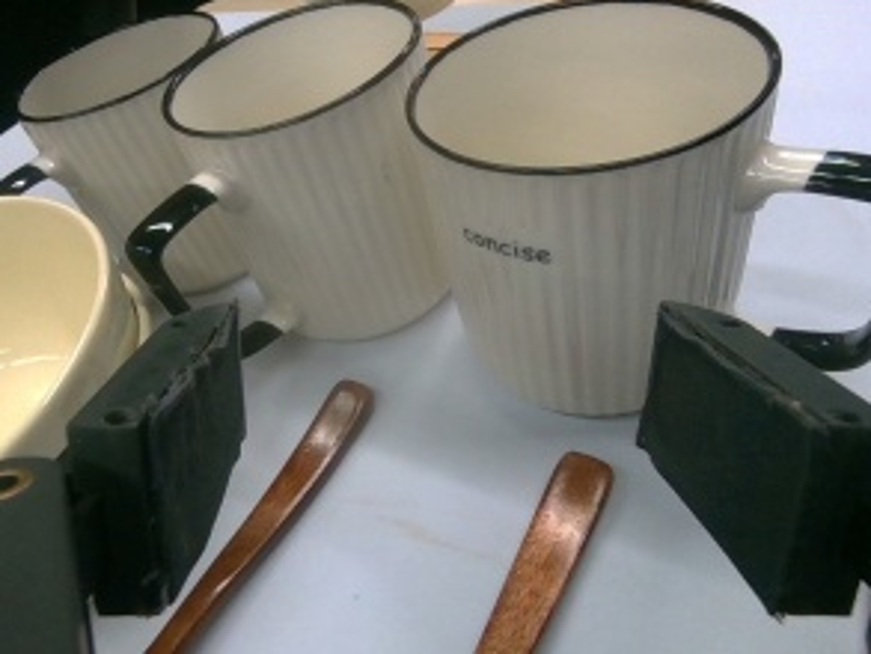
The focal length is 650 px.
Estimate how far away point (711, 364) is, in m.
0.08
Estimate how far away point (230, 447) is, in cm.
9.4
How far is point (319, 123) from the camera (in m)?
0.18
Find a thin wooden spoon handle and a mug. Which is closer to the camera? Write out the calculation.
Thin wooden spoon handle: at (572, 503), depth ~ 17.6 cm
Mug: at (590, 111), depth ~ 20.7 cm
Depths: 17.6 < 20.7
Answer: thin wooden spoon handle
